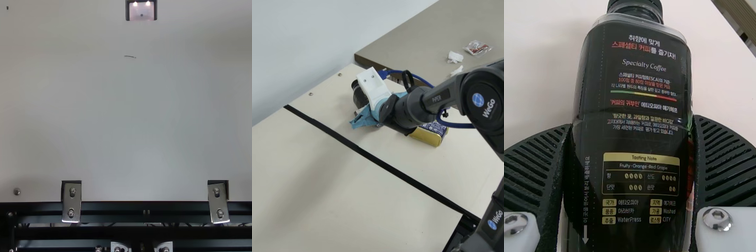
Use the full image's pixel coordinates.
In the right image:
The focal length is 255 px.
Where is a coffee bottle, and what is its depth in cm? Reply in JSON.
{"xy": [628, 130], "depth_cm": 9.9}
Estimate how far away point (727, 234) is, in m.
0.060
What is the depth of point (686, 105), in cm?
11.4
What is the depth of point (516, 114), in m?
0.184
